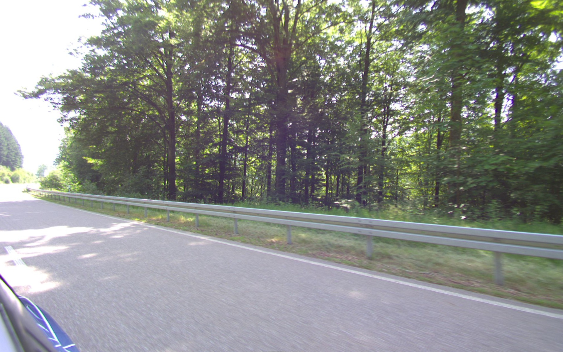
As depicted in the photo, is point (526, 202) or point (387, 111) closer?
point (526, 202)

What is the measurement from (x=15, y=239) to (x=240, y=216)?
234 inches

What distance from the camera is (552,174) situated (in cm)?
818

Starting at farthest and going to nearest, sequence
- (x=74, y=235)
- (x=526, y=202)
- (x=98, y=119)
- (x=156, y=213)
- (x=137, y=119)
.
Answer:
(x=137, y=119) > (x=98, y=119) > (x=156, y=213) > (x=526, y=202) > (x=74, y=235)

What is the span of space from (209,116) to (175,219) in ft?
43.5

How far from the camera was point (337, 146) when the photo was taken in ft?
66.4

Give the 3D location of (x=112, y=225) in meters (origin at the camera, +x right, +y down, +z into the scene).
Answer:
(-5.85, 1.74, 10.38)

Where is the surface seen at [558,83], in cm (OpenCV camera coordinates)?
(812, -258, 844)

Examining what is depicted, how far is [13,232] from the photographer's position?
907 centimetres

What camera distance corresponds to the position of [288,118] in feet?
62.5

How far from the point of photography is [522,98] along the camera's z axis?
879 centimetres

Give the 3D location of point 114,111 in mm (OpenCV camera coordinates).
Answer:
(-17473, -6568, 31399)

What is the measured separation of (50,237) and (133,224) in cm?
263

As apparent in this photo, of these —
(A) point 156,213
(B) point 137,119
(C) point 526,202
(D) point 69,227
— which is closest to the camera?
(C) point 526,202

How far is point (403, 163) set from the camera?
11.3 metres

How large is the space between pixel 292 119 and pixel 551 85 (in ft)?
42.9

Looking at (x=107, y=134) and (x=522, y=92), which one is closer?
(x=522, y=92)

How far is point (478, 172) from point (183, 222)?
10088 millimetres

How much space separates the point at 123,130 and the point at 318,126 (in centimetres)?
2365

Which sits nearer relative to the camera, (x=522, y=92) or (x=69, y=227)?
(x=522, y=92)

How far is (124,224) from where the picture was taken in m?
10.5

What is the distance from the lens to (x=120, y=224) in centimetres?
1038

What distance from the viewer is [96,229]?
9.45 metres
